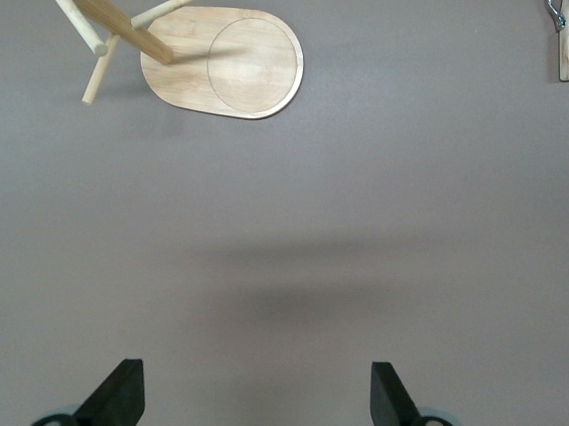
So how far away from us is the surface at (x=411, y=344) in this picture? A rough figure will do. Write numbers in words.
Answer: five hundred fifty-nine millimetres
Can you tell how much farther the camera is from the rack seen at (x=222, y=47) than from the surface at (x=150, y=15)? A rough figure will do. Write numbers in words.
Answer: one hundred fifteen millimetres
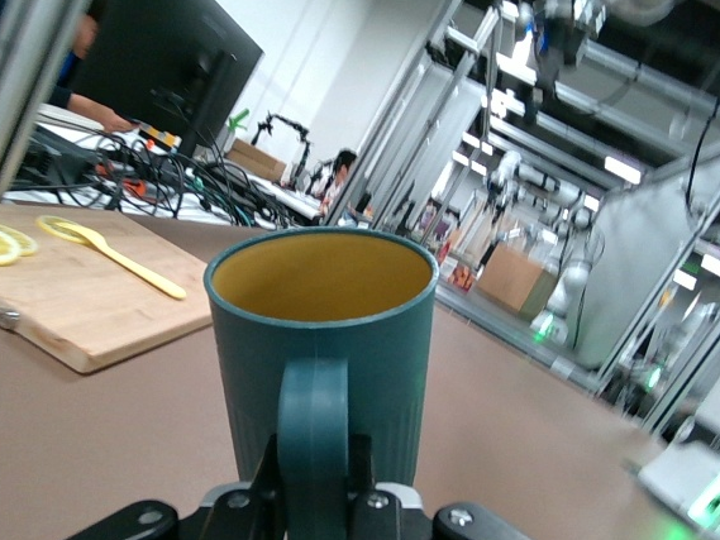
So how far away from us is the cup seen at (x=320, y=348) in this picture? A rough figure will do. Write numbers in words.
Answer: one hundred twenty-seven millimetres
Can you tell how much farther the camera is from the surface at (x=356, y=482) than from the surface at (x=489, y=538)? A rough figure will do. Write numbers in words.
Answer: twenty-five millimetres
